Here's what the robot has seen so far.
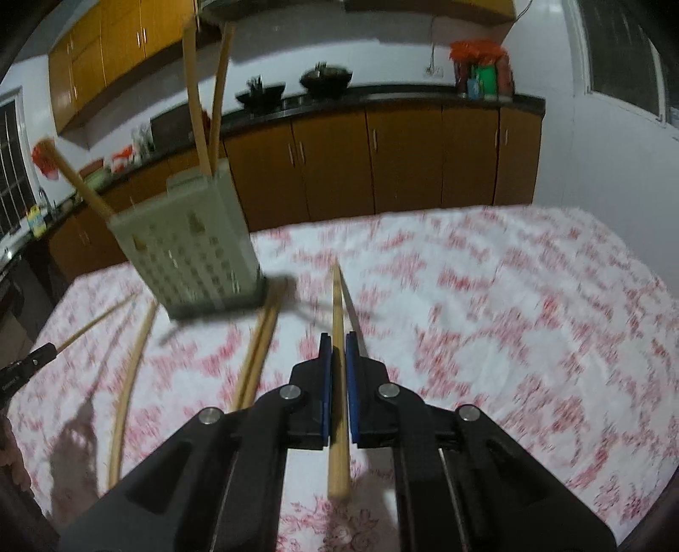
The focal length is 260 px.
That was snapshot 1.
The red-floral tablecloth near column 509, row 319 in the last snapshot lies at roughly 210 mm from the camera.
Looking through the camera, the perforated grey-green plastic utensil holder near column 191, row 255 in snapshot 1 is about 219 mm away.
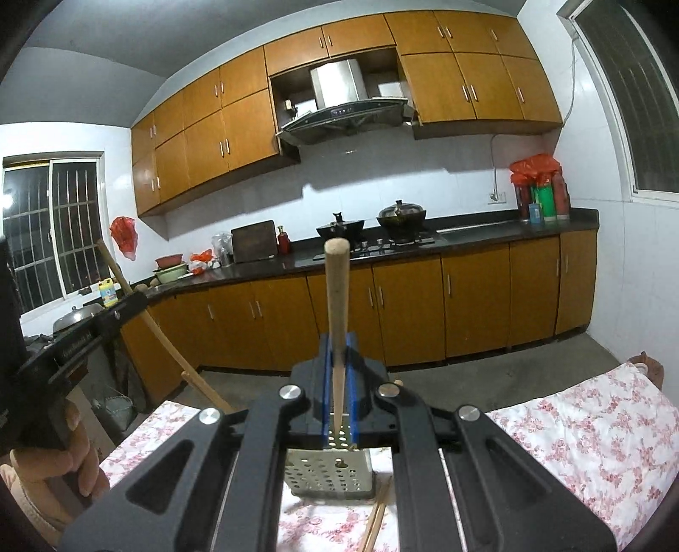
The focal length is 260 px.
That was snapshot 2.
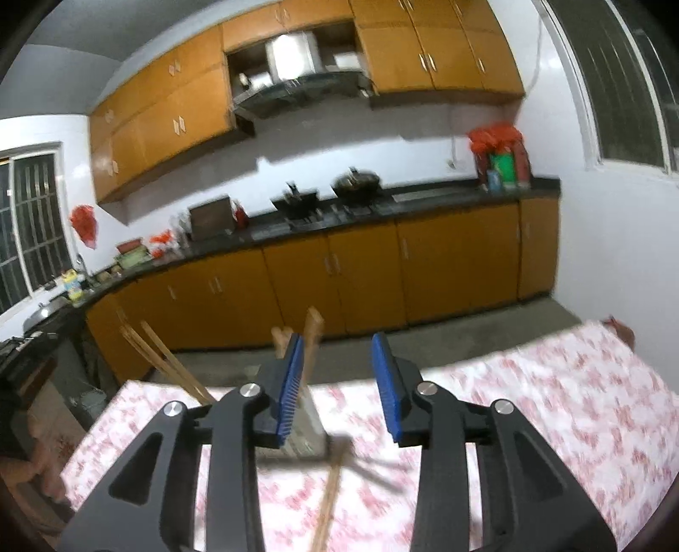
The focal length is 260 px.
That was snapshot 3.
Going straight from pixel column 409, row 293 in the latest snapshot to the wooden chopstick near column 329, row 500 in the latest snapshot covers 1350 mm.
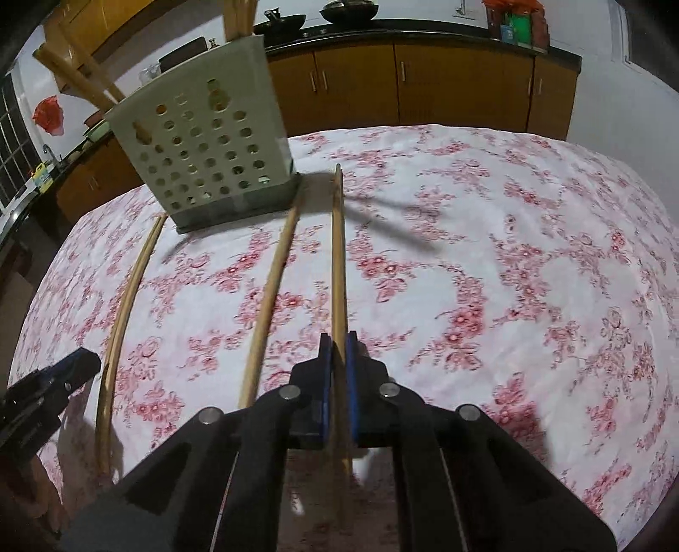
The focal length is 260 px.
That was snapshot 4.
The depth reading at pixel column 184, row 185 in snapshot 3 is 1899 mm.
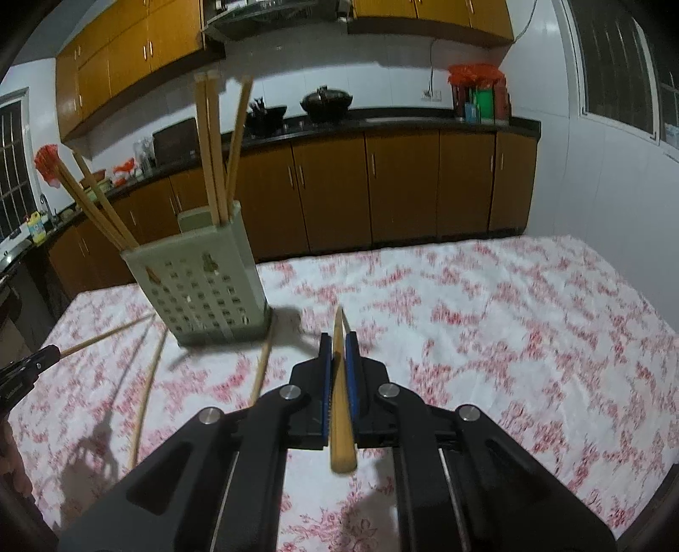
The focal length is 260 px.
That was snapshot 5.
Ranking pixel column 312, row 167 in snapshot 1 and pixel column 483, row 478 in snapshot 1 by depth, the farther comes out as pixel column 312, row 167 in snapshot 1.
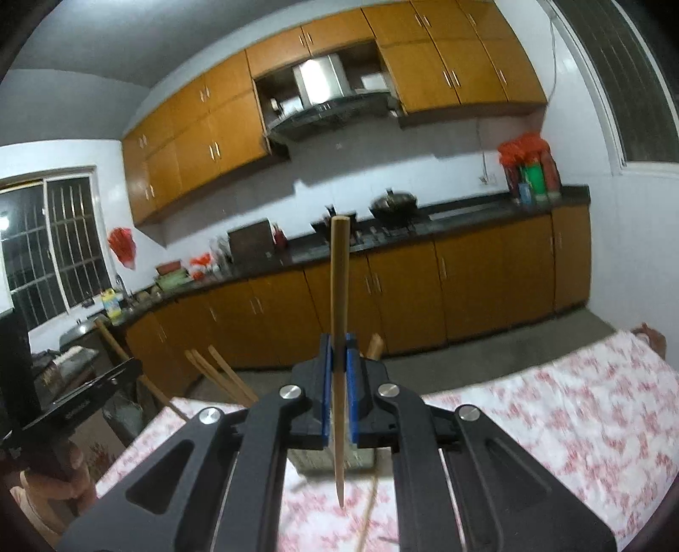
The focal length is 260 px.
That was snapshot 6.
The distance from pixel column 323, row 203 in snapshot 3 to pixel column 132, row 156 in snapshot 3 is 1661 mm.
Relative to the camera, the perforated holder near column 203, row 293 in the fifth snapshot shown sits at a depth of 241 mm.
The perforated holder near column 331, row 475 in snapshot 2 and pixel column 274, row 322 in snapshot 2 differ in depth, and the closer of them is the perforated holder near column 331, row 475 in snapshot 2.
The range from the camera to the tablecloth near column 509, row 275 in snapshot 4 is 141 mm.
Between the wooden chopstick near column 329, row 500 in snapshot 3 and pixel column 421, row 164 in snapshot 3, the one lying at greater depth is pixel column 421, row 164 in snapshot 3.
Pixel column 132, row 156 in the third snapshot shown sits 1441 mm from the camera.
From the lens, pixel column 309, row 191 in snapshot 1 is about 1397 mm away.
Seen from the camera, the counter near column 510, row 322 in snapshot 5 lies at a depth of 261 mm.
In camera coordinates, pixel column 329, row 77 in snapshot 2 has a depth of 1398 mm.
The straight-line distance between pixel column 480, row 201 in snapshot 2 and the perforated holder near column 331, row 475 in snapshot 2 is 1976 mm.
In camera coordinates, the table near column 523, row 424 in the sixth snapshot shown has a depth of 292 mm.
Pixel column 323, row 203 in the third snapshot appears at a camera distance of 1901 mm.
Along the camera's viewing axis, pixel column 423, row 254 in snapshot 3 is 1416 mm out.
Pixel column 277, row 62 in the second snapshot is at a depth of 1361 mm.
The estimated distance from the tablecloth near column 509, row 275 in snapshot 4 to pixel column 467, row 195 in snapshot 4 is 87 mm.
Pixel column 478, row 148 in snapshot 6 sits 1617 mm from the camera.
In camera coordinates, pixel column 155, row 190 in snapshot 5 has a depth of 1263 mm.
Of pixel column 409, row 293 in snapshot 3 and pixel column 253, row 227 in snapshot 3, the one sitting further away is pixel column 253, row 227 in snapshot 3.
